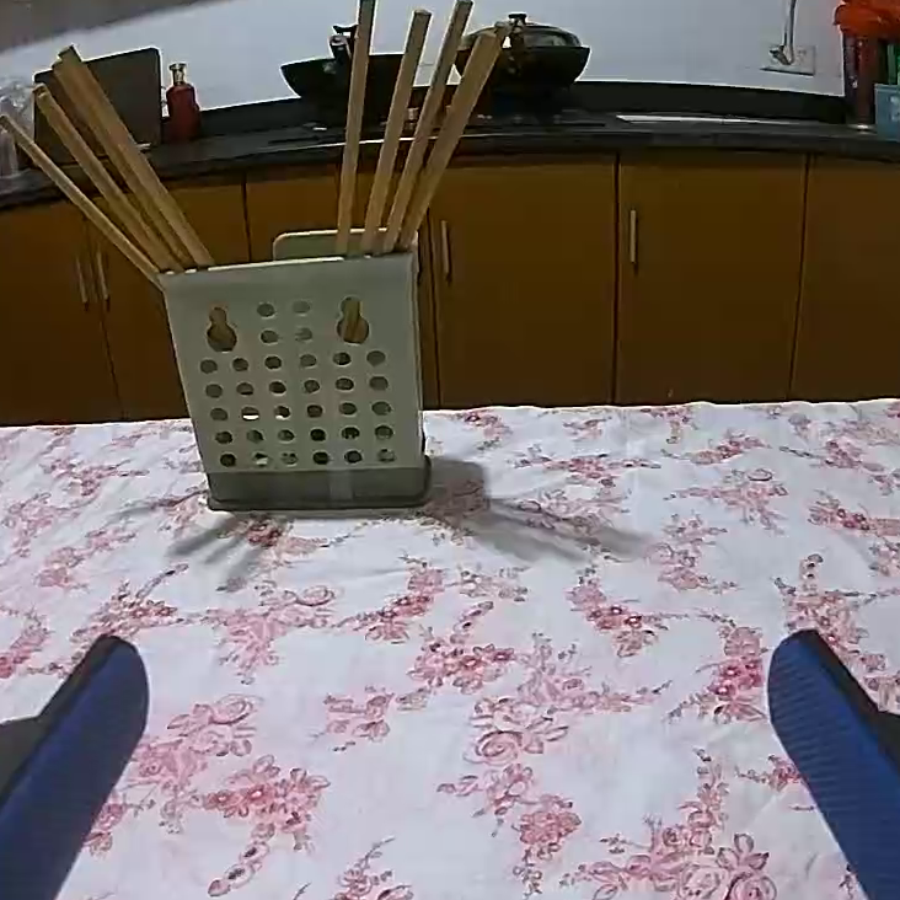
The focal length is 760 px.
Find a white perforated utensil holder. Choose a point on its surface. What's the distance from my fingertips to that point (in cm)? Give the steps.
Where the fingertips would meet: pixel (465, 642), depth ≈ 12.9 cm
White perforated utensil holder: pixel (296, 351), depth ≈ 38.4 cm
Forward = object depth - fingertip depth = 38.4 - 12.9 = 25.5 cm
Right of the fingertips ≈ -8.5 cm
Down from the fingertips ≈ -8.0 cm
Total distance = sqrt(forward^2 + right^2 + down^2) = sqrt(25.5^2 + (-8.5)^2 + (-8.0)^2) = 28.0 cm
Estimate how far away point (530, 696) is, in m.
0.287
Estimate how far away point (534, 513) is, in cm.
41.6
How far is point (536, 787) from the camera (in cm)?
24.5
